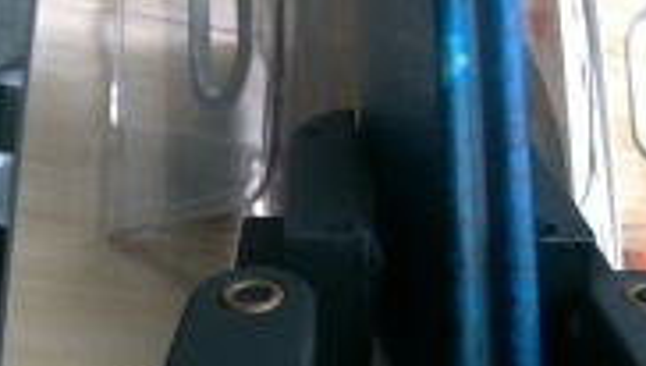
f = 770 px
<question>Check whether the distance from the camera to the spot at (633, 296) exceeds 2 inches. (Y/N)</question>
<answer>Y</answer>
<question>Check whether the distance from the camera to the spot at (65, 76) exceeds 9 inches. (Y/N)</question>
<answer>Y</answer>
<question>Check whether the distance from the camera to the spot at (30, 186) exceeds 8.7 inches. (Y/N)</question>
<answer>Y</answer>
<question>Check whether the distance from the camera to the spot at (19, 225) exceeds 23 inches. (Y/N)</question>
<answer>N</answer>
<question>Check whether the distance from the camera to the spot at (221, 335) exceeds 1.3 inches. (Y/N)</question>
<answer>Y</answer>
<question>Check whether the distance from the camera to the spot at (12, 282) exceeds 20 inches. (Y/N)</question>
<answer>N</answer>
